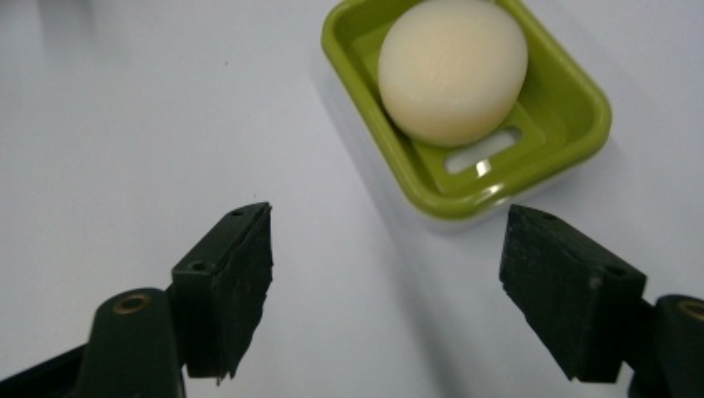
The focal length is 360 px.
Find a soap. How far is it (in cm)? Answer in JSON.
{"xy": [452, 70], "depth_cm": 14.8}
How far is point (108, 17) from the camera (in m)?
0.268
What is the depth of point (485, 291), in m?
0.164
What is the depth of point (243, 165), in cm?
20.7
